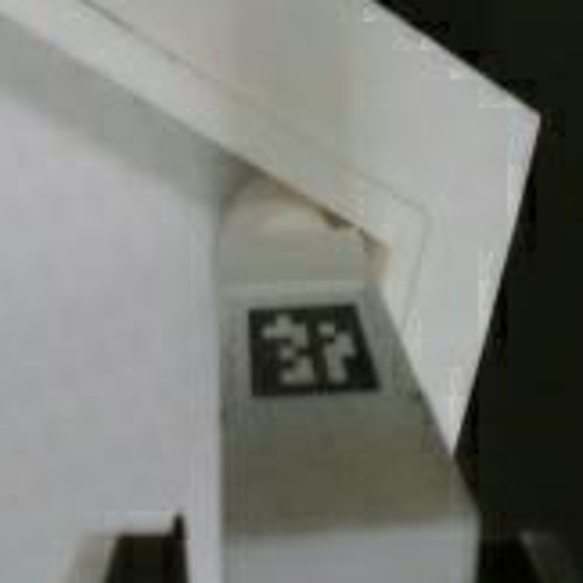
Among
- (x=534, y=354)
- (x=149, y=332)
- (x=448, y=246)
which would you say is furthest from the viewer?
(x=534, y=354)

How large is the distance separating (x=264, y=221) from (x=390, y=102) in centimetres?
3.3

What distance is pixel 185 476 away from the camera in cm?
16.8

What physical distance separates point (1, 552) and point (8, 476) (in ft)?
0.046

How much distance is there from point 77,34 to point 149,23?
0.015 meters

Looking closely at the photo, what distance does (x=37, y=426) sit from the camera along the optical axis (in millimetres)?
159

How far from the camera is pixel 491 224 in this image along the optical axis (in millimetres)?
139

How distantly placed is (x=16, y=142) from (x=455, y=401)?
118 millimetres

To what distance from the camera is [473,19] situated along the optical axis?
0.157 metres

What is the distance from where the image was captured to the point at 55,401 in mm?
158

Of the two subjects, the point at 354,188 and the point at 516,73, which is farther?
the point at 516,73

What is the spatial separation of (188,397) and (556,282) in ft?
0.370

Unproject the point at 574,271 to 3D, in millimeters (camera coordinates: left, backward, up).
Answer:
(-86, -176, 3)

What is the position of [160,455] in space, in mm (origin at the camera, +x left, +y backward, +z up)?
(38, -166, -27)

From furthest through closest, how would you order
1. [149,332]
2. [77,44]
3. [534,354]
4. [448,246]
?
[534,354] → [149,332] → [448,246] → [77,44]

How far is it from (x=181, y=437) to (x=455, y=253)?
0.270 feet

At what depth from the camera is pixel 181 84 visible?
0.122 metres

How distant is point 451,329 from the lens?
0.142m

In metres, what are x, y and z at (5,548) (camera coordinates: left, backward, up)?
(0.083, -0.164, -0.042)

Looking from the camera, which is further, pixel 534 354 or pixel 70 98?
pixel 534 354

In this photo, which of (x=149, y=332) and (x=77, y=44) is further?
(x=149, y=332)

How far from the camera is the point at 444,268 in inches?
5.46

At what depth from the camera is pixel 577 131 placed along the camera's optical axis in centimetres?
16.7
